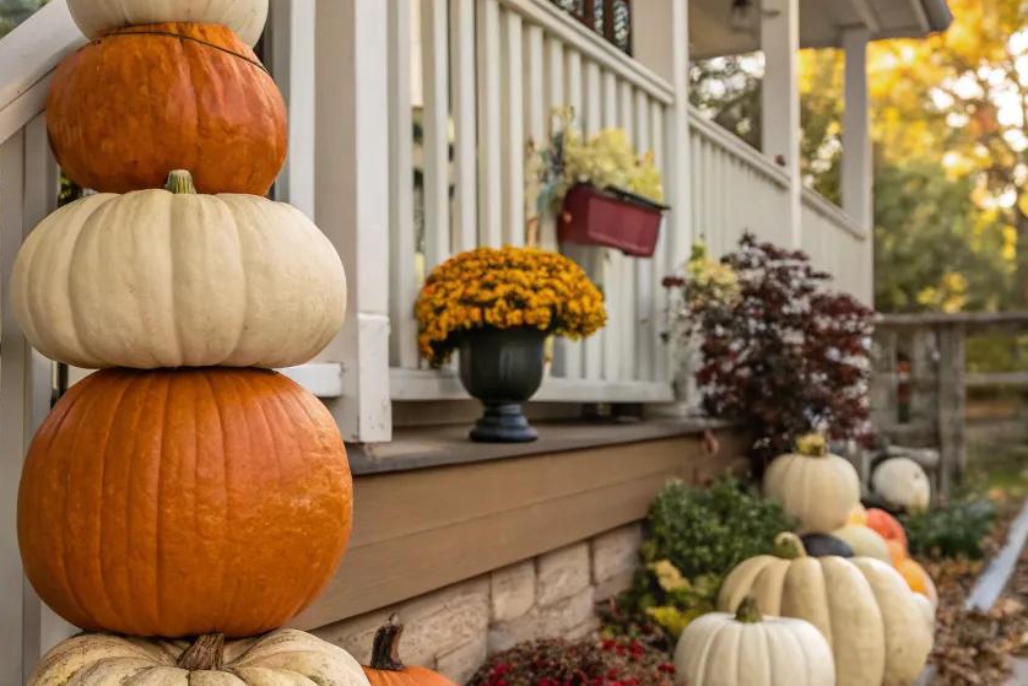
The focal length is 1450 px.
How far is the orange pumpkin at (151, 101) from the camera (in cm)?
196.8
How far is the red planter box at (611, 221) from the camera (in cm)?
464.8
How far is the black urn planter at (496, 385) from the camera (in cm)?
379.7
